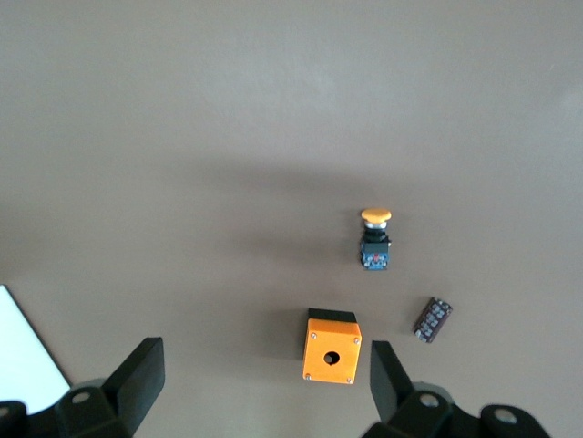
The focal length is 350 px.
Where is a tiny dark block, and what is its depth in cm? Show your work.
Position in the image: (432, 319)
Endpoints: (419, 339), (443, 301)
Apparent span = √((443 - 419)² + (339 - 301)²) = 45 px
Actual span ≈ 6.5 cm
Distance from the camera = focal length × actual span / apparent span = 350 × 6.5 / 45 = 50.6 cm
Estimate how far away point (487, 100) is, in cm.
44.4
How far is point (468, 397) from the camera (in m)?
0.564
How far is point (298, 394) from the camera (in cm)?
56.9
